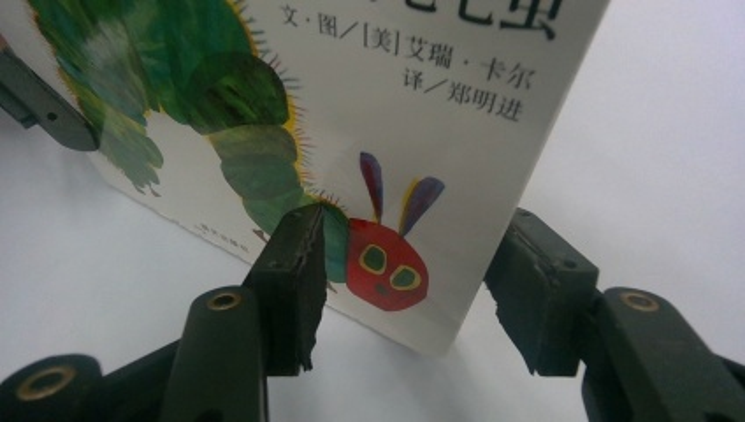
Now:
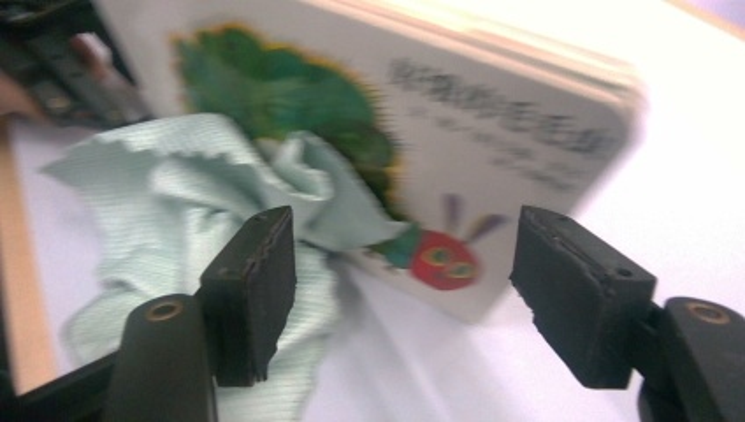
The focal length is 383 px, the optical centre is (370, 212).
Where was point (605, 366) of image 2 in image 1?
on the gripper
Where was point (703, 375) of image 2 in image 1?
on the gripper
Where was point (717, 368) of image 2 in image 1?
on the gripper
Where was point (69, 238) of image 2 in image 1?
out of view
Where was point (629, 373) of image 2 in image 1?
on the gripper
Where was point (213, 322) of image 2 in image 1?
on the gripper
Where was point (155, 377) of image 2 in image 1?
on the gripper
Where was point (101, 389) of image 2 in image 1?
on the gripper
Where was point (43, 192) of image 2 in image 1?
out of view
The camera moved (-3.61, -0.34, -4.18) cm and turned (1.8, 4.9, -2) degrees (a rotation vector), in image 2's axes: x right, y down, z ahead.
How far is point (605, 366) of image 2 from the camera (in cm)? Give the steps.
Match in image 1: it moves with the camera, so can't triangulate
Depth ≈ 7.2 cm
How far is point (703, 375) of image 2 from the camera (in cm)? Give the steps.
Match in image 1: it moves with the camera, so can't triangulate
Depth ≈ 5.2 cm
